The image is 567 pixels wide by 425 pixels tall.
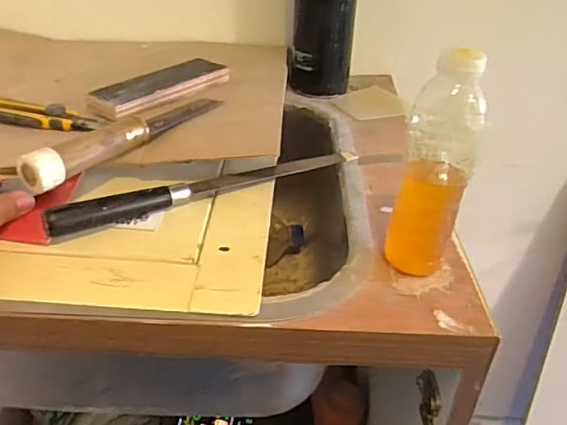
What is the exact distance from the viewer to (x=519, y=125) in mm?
1061

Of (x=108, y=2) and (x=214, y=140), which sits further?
(x=108, y=2)

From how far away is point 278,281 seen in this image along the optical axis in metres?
0.734

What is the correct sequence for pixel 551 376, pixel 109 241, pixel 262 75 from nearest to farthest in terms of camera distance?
pixel 109 241 < pixel 262 75 < pixel 551 376

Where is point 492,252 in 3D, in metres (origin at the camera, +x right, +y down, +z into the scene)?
(0.436, 0.083, 1.126)

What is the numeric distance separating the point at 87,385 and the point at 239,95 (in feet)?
1.235

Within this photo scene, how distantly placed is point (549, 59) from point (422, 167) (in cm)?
74.9

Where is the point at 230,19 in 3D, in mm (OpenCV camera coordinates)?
(-82, -296, 820)

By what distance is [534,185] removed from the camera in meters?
1.031

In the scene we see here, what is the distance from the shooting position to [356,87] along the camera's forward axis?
823 millimetres

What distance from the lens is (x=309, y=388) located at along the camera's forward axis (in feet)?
1.657

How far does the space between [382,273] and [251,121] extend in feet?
0.755

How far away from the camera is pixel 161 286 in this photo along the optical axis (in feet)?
1.376

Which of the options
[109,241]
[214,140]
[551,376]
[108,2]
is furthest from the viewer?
[551,376]

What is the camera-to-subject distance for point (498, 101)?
1086mm

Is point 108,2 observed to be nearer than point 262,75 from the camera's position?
No

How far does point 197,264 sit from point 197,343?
0.065m

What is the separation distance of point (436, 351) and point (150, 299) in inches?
8.69

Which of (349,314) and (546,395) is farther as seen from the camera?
(546,395)

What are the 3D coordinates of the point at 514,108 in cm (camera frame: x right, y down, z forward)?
(45.1, -20.3, 105.5)

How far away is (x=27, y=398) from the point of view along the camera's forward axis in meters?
0.496

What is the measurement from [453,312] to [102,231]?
299 mm

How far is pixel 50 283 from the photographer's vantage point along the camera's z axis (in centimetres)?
41.8
